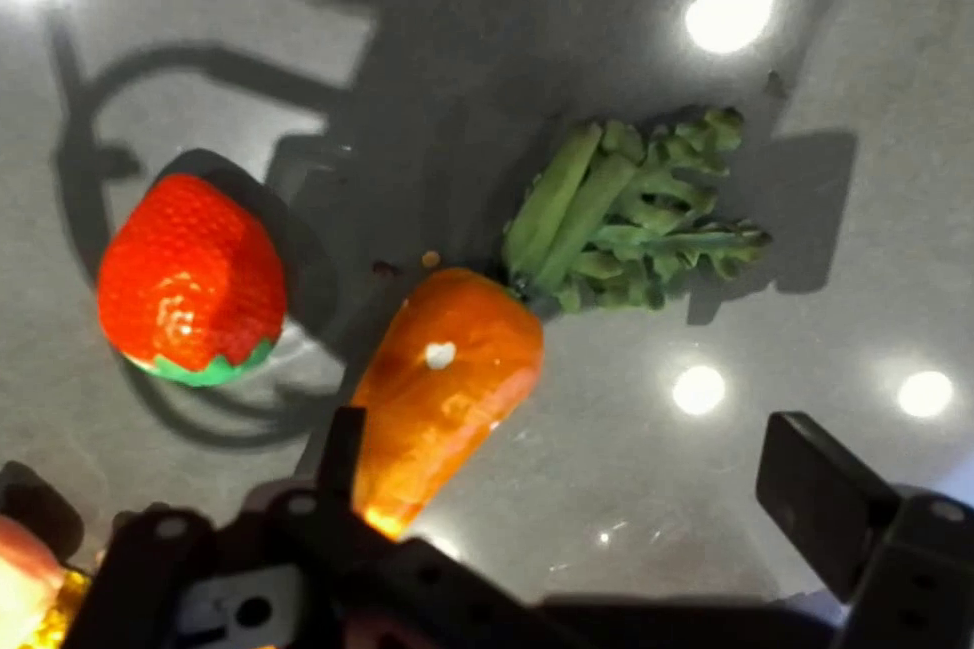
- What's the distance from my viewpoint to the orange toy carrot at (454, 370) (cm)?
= 17.9
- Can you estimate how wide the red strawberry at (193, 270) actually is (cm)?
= 4.5
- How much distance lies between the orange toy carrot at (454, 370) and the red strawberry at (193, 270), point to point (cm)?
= 6.5
